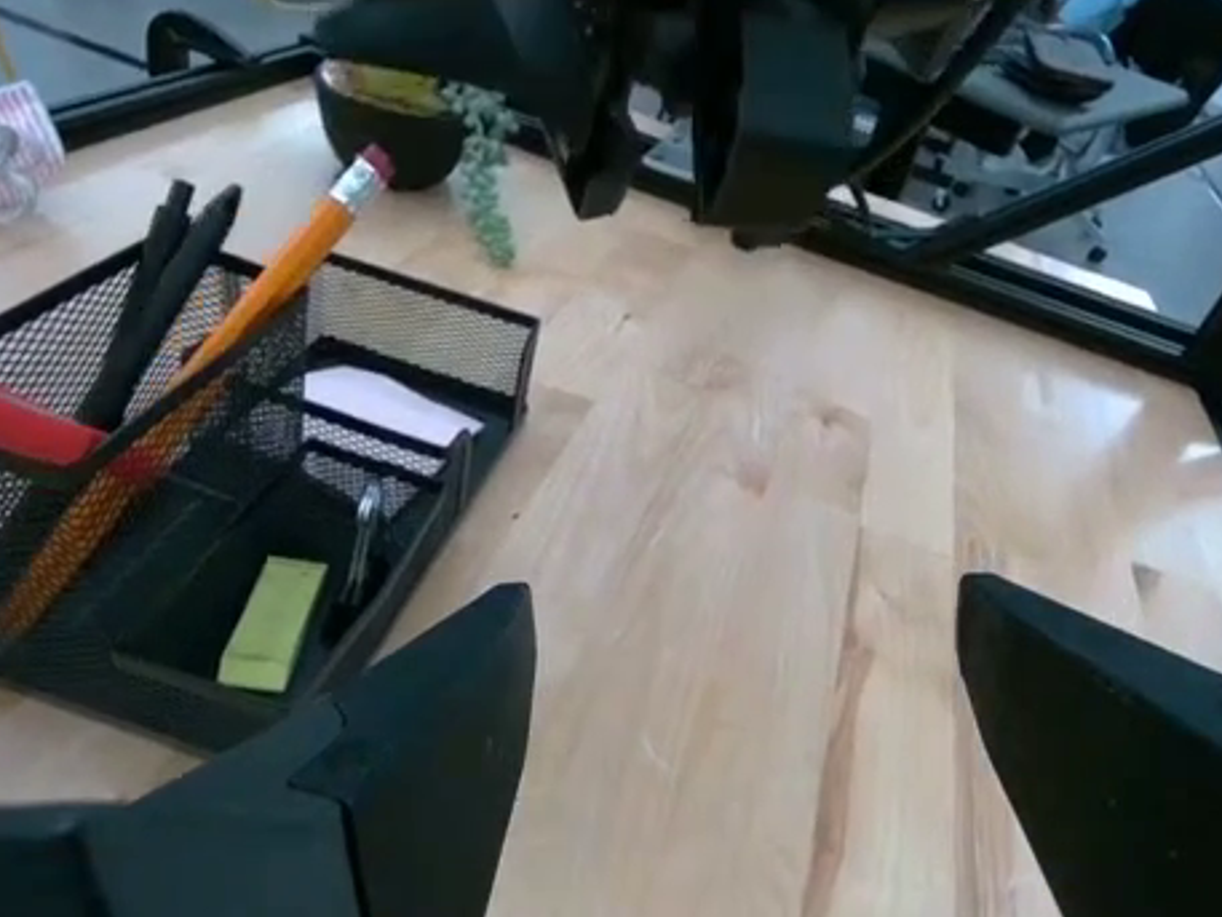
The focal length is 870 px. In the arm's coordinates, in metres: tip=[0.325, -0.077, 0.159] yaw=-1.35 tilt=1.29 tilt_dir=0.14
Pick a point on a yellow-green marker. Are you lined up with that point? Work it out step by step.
Yellow-green marker: pixel (282, 621)
Going straight down, the gripper lands: below the image
Gap right in the image ≈ -0.090 m
Gap up in the image ≈ 0.114 m
Image right, in the arm's axes = (cos(yaw), sin(yaw)) = (cos(-1.35), sin(-1.35)) = (0.219, -0.976)
Image up, in the arm's axes = (-sin(yaw), cos(yaw)) = (0.976, 0.219)
Move = gap right * image right + gap up * image up = -0.090 * (0.219, -0.976) + 0.114 * (0.976, 0.219) = (0.092, 0.113) m
New position = tip + move = (0.325, -0.077) + (0.092, 0.113) = (0.417, 0.036) m
Length of the move = sqrt(0.092^2 + 0.113^2) = 0.146 m
Lined up (within 0.02 m)? 0.146 >= 0.02, so no
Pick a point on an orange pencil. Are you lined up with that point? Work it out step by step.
Orange pencil: pixel (239, 327)
Going straight down, the gripper lands: below the image
Gap right in the image ≈ -0.115 m
Gap up in the image ≈ 0.142 m
Image right, in the arm's axes = (cos(yaw), sin(yaw)) = (cos(-1.35), sin(-1.35)) = (0.219, -0.976)
Image up, in the arm's axes = (-sin(yaw), cos(yaw)) = (0.976, 0.219)
Move = gap right * image right + gap up * image up = -0.115 * (0.219, -0.976) + 0.142 * (0.976, 0.219) = (0.113, 0.143) m
New position = tip + move = (0.325, -0.077) + (0.113, 0.143) = (0.438, 0.066) m
Length of the move = sqrt(0.113^2 + 0.143^2) = 0.182 m
Lined up (within 0.02 m)? 0.182 >= 0.02, so no
